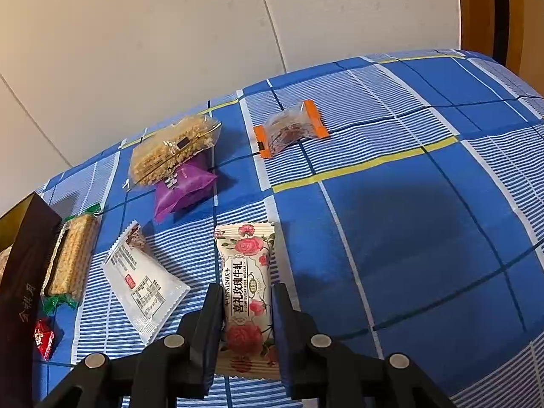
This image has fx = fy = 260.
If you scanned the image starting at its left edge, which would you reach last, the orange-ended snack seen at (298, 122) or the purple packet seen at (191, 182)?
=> the orange-ended snack
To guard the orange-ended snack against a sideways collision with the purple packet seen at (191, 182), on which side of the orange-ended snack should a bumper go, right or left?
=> left
